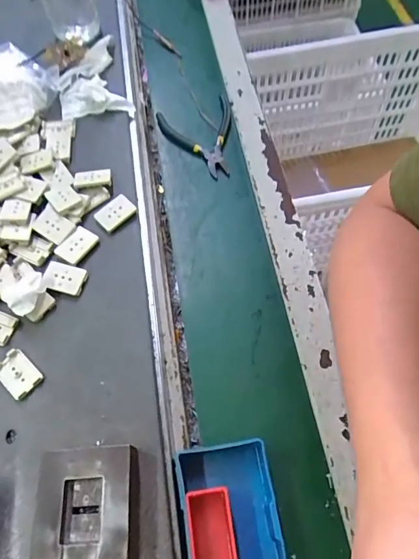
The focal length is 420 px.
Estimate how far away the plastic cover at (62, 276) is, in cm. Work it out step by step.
Edges: (44, 272), (84, 283)
True span ~ 3.9 cm
Span in pixels = sqrt((84 - 44)**2 + (283 - 272)**2) = 41 px
Depth = focal length * true span / span in pixels = 420 * 3.9 / 41 = 40.0 cm
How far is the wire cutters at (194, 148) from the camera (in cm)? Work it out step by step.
Edges: (223, 95), (223, 173)
True span ~ 9.5 cm
Span in pixels = 173 - 95 = 78 px
Depth = focal length * true span / span in pixels = 420 * 9.5 / 78 = 51.2 cm
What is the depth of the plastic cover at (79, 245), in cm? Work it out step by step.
Edges: (63, 260), (91, 232)
True span ~ 3.8 cm
Span in pixels = sqrt((91 - 63)**2 + (260 - 232)**2) = 40 px
Depth = focal length * true span / span in pixels = 420 * 3.8 / 40 = 39.9 cm
